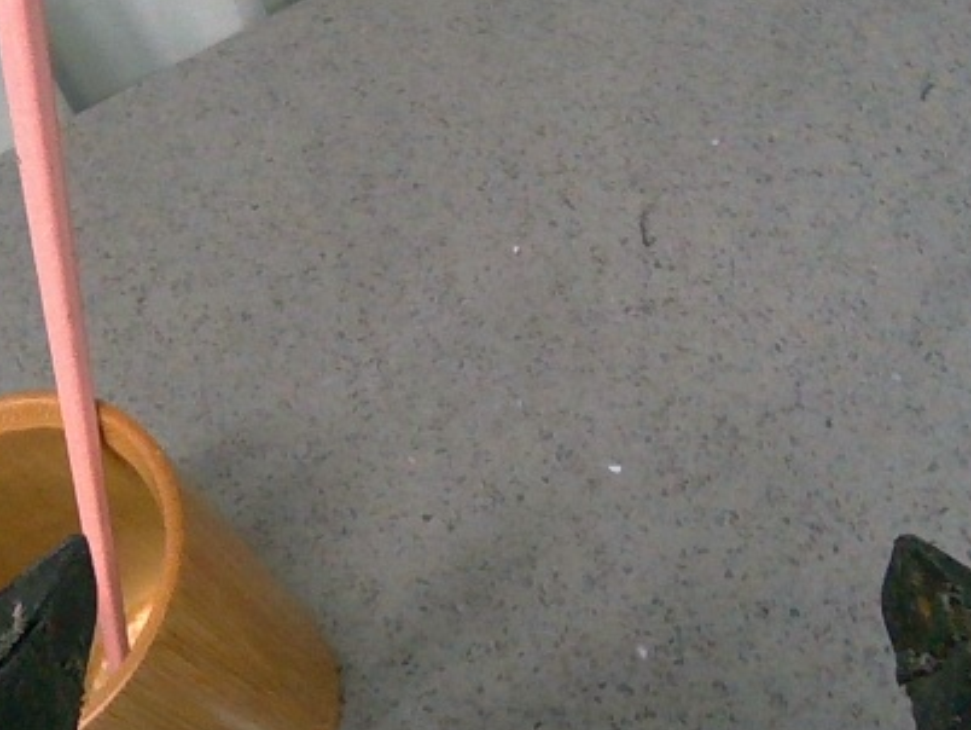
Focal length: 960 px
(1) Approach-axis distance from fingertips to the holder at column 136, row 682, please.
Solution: 44 millimetres
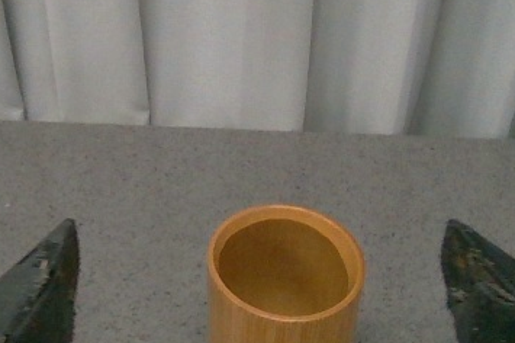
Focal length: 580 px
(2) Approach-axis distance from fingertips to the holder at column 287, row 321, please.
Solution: 120 millimetres
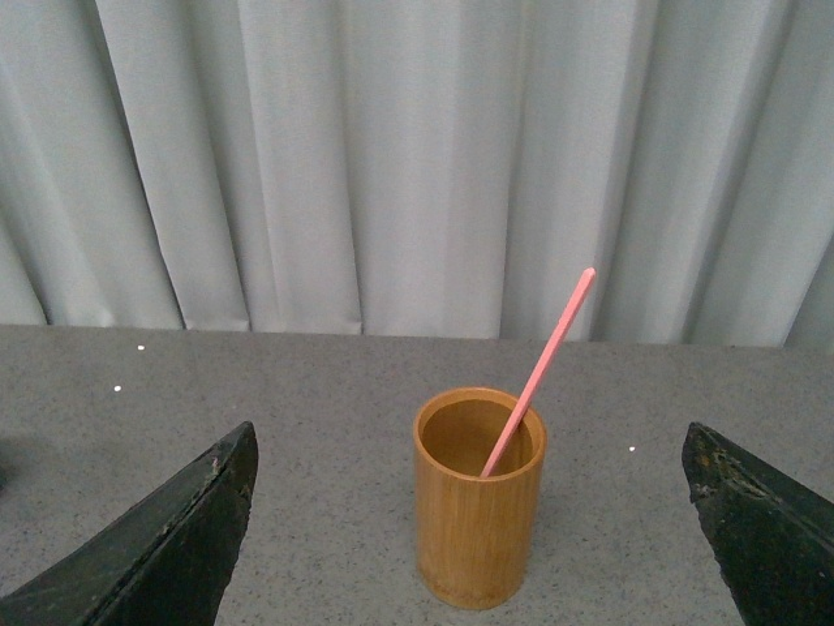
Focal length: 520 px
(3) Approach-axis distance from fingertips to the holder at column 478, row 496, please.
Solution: 127 millimetres
